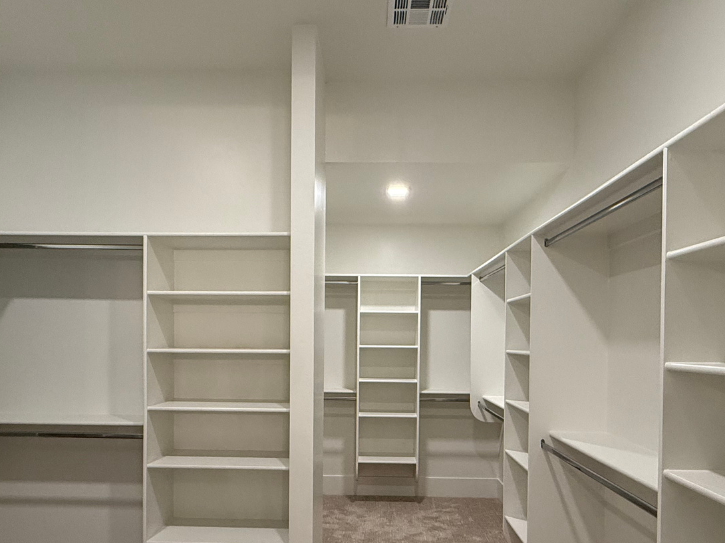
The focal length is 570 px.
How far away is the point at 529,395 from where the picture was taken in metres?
2.71

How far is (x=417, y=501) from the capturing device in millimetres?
4950

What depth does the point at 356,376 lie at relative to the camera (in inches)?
200

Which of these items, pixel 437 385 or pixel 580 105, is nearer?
pixel 580 105

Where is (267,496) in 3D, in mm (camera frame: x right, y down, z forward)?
(-569, 1352, 3210)

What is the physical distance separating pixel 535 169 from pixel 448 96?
2.37ft

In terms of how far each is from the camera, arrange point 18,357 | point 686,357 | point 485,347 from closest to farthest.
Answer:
1. point 686,357
2. point 18,357
3. point 485,347

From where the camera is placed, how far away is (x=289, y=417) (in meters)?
3.03

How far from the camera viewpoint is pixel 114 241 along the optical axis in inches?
125

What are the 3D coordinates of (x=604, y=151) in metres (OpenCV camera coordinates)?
(1.24, -0.59, 3.04)

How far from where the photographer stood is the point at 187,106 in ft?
11.4

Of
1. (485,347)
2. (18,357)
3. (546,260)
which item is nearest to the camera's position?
(546,260)

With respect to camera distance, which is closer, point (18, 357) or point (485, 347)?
point (18, 357)

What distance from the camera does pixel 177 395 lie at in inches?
130

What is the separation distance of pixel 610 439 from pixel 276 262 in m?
2.00

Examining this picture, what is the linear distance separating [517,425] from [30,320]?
2.94m

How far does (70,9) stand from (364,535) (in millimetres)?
3671

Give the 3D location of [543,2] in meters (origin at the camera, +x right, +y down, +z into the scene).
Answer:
(0.82, -1.19, 2.79)

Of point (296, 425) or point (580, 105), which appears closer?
point (296, 425)

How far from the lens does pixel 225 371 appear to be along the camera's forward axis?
10.9 ft

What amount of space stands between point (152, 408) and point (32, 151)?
1.72 m

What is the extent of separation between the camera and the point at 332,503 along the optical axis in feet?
15.9

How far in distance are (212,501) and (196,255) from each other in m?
1.46
